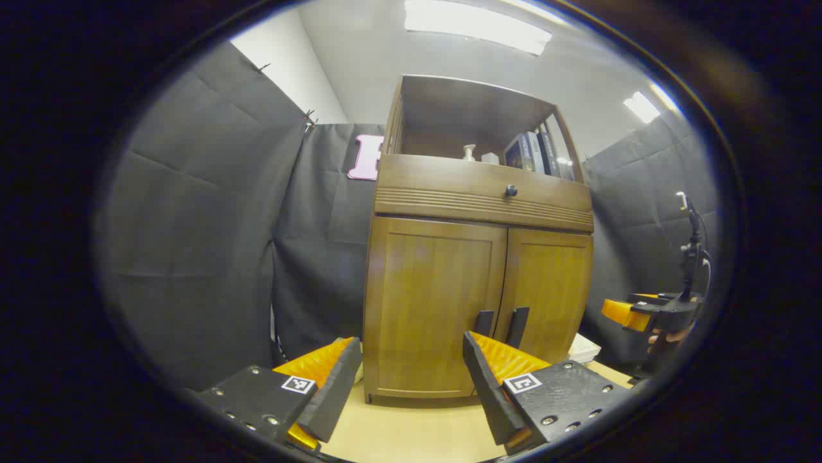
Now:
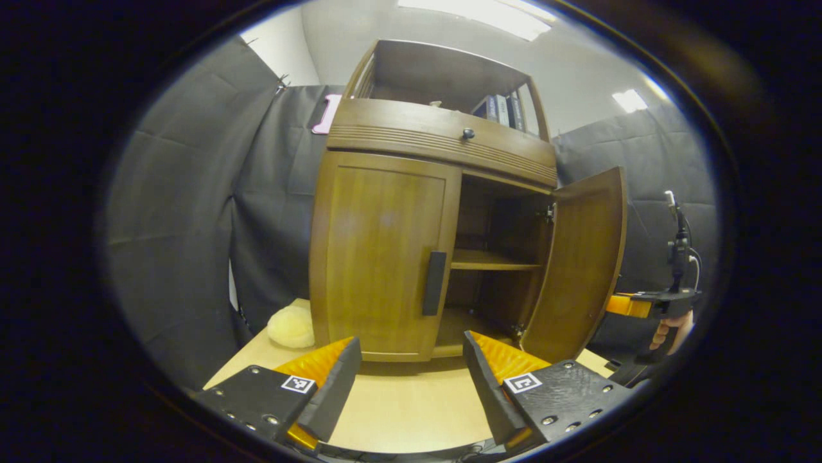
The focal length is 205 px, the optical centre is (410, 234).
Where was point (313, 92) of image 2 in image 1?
[343, 131]
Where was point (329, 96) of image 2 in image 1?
[360, 137]
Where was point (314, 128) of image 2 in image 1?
[350, 173]
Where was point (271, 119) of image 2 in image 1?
[305, 159]
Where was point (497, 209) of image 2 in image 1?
hidden
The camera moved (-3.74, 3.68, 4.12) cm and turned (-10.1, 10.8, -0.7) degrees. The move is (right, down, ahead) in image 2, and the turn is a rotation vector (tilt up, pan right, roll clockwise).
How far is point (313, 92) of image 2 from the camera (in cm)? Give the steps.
Match in image 1: (343, 131)
Lens distortion: too large to triangulate
Depth by eye ≈ 86.7 cm
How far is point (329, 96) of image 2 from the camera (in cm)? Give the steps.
Match in image 1: (360, 137)
Lens distortion: too large to triangulate
Depth by eye ≈ 89.2 cm
